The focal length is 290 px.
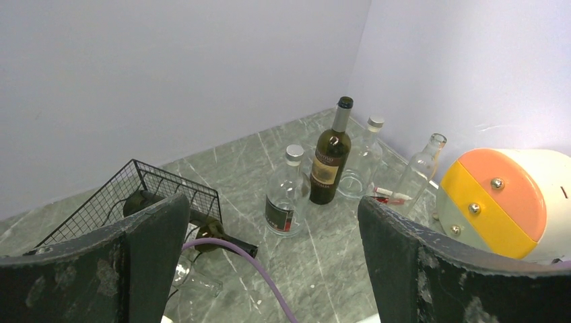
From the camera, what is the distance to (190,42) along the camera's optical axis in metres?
0.64

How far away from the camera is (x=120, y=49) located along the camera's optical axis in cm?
57.0

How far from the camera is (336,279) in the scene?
0.61 meters

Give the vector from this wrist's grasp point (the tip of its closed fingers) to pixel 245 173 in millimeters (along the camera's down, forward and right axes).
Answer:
(10, 649, -101)

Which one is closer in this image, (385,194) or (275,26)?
(275,26)

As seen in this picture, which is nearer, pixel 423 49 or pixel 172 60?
pixel 172 60

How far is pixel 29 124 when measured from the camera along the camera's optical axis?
1.830 feet

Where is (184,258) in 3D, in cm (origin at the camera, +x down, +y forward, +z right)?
(19.7, 60.2, -20.8)

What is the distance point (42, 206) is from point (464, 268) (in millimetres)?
850

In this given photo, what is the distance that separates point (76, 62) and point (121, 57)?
0.08 meters

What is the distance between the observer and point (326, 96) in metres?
1.02

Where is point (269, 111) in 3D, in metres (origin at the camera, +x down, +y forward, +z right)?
(-0.161, 0.902, -0.049)

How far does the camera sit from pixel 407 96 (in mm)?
872

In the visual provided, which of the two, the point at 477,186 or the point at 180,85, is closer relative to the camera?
the point at 477,186

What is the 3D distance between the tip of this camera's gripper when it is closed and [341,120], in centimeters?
46.3

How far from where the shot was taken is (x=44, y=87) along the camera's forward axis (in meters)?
0.54

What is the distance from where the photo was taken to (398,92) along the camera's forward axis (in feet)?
2.92

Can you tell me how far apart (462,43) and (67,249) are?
2.798 feet

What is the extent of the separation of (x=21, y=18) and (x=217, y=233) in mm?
491

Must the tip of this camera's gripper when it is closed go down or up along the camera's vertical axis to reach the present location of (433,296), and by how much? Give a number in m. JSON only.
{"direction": "down", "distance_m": 0.018}

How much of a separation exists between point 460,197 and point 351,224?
0.815ft

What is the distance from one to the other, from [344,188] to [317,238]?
0.17 m

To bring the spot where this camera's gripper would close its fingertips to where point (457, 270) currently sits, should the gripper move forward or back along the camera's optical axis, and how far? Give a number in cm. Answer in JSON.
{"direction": "back", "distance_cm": 8.4}

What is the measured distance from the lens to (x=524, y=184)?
1.690ft

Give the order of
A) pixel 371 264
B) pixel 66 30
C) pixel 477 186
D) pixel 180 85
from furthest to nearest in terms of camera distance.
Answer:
pixel 180 85, pixel 477 186, pixel 66 30, pixel 371 264

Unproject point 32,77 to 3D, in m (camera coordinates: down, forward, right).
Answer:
(-0.156, 0.518, -0.454)

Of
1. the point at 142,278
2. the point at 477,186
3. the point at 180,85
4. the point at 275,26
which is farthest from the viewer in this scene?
the point at 275,26
